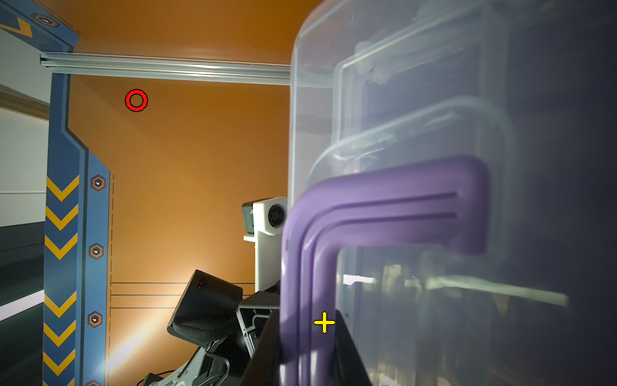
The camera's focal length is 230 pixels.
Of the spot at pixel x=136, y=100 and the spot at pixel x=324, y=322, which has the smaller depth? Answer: spot at pixel x=324, y=322
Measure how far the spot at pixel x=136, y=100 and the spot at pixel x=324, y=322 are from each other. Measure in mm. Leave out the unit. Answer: 912
